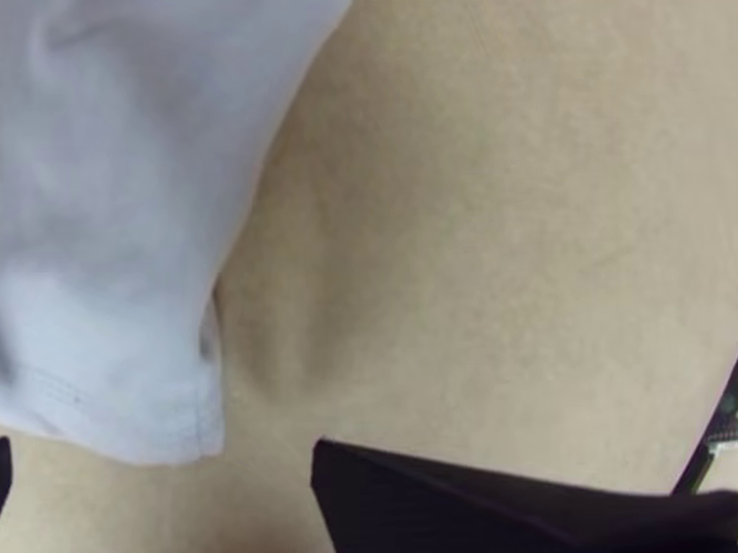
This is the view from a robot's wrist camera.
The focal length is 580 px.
pixel (466,447) depth - 15.6 centimetres
pixel (402,474) depth value - 8.4 centimetres
camera range to pixel (631,417) - 18.0 centimetres
pixel (209,152) camera distance - 12.2 centimetres
pixel (153,389) depth estimate - 12.4 centimetres
camera proximity pixel (253,521) vs pixel (9,335) - pixel (9,335)
pixel (153,389) / pixel (631,417) distance - 15.3 centimetres
